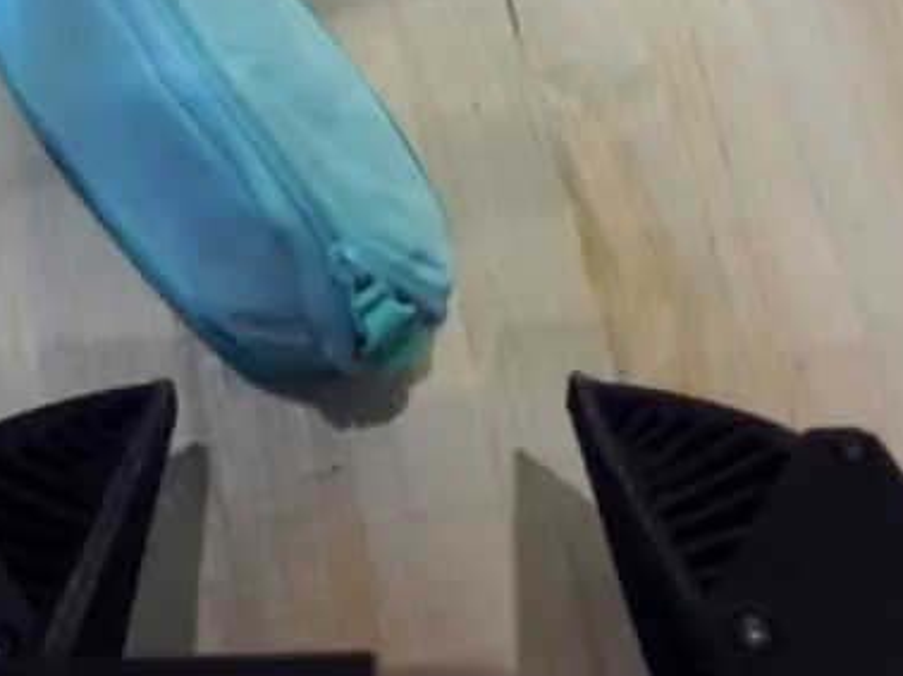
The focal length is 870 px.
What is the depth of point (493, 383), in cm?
27.9
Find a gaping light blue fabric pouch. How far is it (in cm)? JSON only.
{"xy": [204, 113], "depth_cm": 19.8}
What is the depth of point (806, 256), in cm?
30.4
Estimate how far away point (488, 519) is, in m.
0.269
